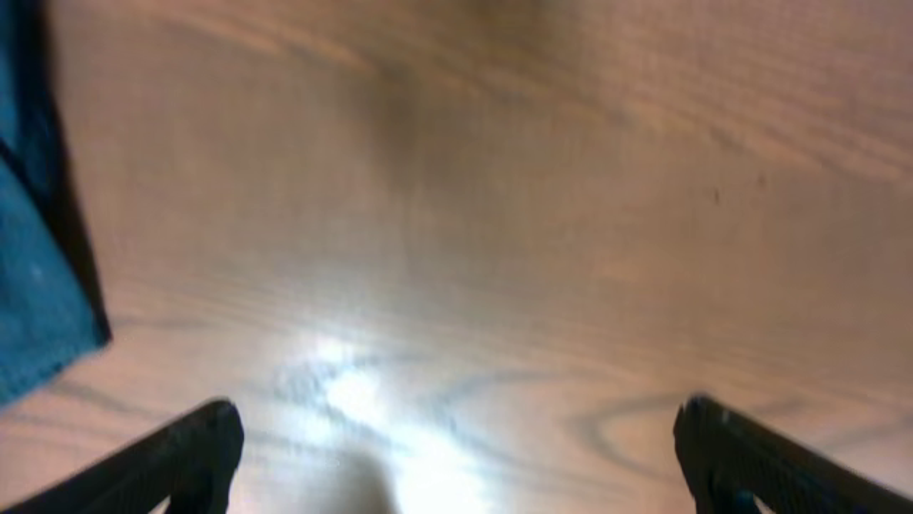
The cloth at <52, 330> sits 309 mm from the gripper's fingertips.
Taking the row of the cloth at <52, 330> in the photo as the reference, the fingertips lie below it.
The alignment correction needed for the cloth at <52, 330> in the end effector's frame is 248 mm to the left and 91 mm down.
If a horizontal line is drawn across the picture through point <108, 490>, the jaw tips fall above it.
